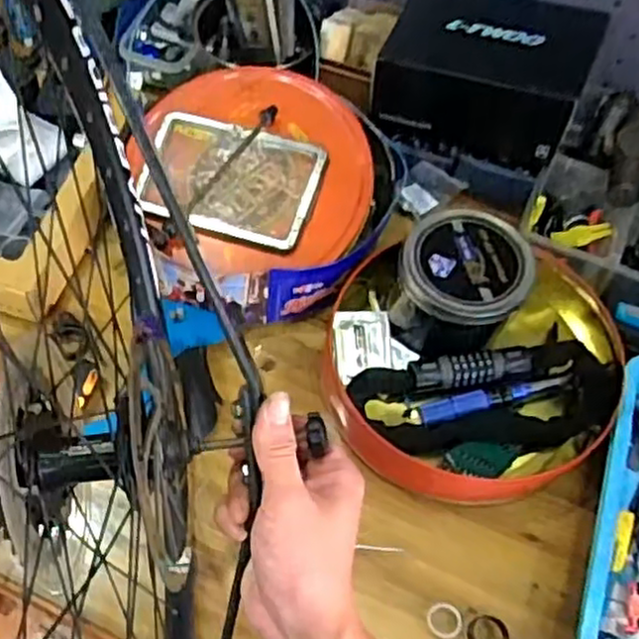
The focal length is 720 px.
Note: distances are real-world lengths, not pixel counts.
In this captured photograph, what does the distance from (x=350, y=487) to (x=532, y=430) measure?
1.415 ft

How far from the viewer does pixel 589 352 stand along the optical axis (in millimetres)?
788

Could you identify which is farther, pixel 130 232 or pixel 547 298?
pixel 547 298

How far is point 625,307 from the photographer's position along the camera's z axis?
81.0 cm

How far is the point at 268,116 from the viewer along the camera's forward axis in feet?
2.703

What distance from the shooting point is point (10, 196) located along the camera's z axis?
0.796m

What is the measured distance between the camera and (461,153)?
35.63 inches

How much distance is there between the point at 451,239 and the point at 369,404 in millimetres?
181

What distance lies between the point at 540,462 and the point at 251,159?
44.2 cm

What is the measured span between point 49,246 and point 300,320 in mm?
288

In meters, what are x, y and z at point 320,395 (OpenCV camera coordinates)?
(-0.006, 0.087, 0.767)

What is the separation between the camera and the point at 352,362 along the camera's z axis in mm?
769

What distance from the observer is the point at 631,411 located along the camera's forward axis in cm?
74.8

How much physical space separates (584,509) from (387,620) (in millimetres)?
219

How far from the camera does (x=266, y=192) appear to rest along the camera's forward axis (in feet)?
2.628

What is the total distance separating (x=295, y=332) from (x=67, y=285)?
0.255 m

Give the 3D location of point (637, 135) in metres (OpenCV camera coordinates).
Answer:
(0.313, -0.177, 0.847)

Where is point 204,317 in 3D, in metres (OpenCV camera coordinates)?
(-0.129, 0.004, 0.768)

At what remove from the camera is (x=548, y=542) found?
709 millimetres
